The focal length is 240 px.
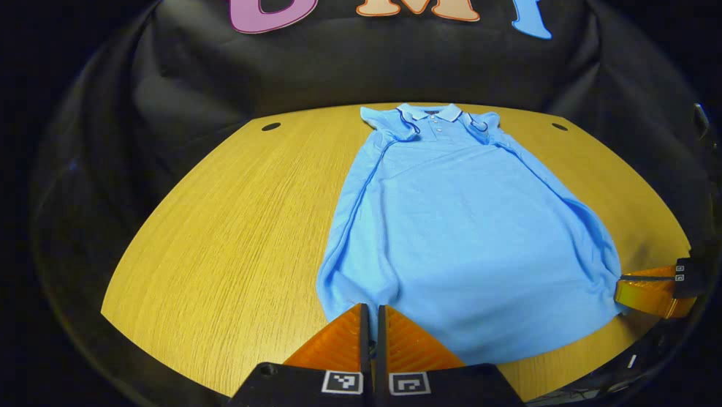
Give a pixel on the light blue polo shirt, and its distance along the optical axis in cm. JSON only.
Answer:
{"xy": [465, 241], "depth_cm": 20.1}

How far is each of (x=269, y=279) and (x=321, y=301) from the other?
6.6 cm

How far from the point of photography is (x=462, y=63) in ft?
1.630

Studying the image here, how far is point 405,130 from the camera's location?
40.0 cm

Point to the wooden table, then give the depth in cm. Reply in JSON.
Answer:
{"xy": [231, 241], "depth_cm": 24.0}

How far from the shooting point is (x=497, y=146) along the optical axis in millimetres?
345

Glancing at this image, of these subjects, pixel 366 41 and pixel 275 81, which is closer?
pixel 366 41

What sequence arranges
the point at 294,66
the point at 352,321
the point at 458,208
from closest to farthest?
1. the point at 352,321
2. the point at 458,208
3. the point at 294,66

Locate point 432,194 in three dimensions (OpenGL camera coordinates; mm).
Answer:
(83, 13, -264)

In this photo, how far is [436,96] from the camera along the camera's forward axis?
59.3cm

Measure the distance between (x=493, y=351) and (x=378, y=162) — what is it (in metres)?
0.290

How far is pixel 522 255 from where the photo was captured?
17.3 cm

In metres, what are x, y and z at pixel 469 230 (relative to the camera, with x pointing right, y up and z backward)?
(0.107, -0.030, -0.211)

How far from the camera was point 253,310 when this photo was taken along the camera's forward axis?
0.554 ft

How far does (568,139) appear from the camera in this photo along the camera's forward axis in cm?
38.9

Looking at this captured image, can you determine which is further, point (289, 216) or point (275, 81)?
point (275, 81)

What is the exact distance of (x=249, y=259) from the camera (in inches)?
8.52

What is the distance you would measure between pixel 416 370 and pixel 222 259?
0.231 metres

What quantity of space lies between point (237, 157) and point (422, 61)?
0.539m
